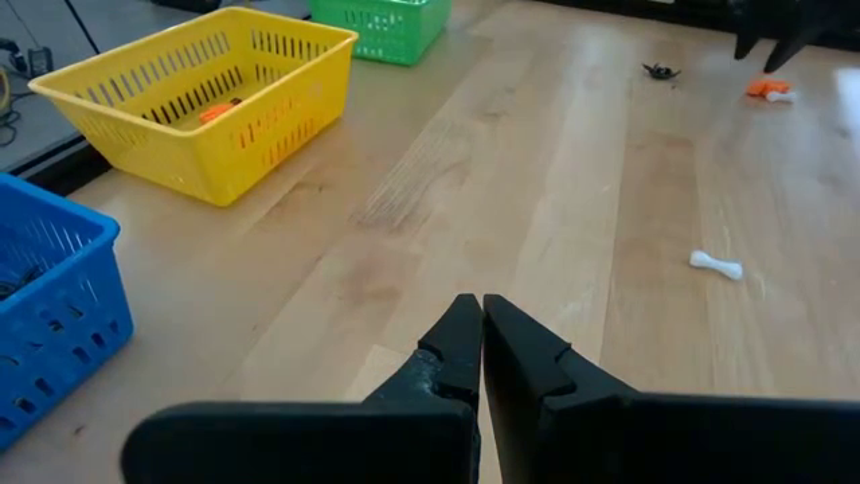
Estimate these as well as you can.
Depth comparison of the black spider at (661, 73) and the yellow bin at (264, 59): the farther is the black spider.
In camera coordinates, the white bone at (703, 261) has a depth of 22.8 centimetres.
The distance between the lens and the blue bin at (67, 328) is 15.1 centimetres.
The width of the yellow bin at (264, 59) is 15.4 centimetres.
